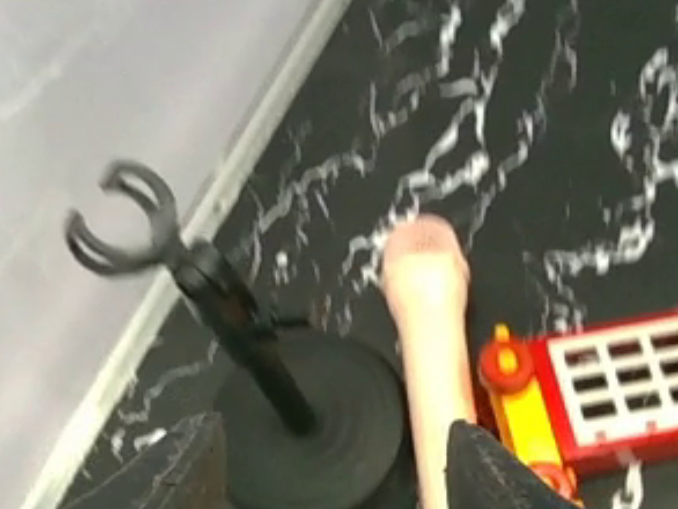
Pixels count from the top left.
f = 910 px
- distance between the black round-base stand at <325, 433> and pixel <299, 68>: 27.9 centimetres
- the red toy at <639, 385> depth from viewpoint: 43.1 centimetres
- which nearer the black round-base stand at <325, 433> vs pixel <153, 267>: pixel <153, 267>
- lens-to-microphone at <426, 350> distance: 46.7 centimetres
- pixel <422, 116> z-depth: 59.6 centimetres
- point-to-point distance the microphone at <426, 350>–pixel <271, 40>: 31.8 centimetres
